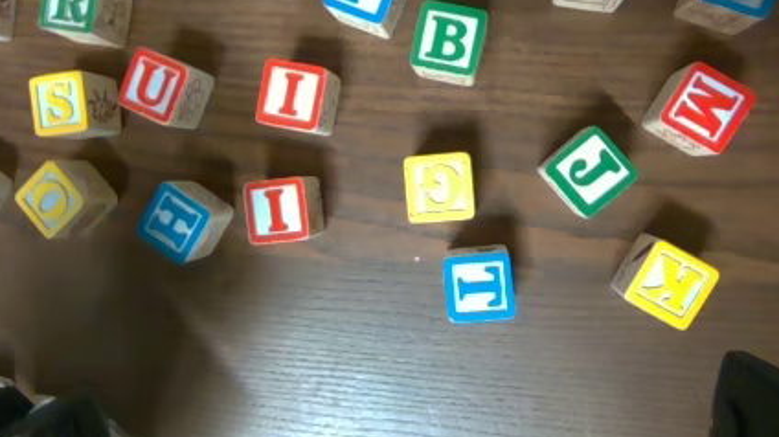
[request] If I want to set a napkin beside the green-edged cube located at (590, 171) on the side facing the yellow-faced cube located at (440, 177), which side of the green-edged cube located at (590, 171) is that in the image, right or left?
A) right B) left
[reply] B) left
[request] Suppose the picture is reflected across a vertical line. Would the green-edged cube located at (590, 171) then sit to the right or left of the yellow-faced cube located at (440, 177)?
A) left B) right
[reply] A) left
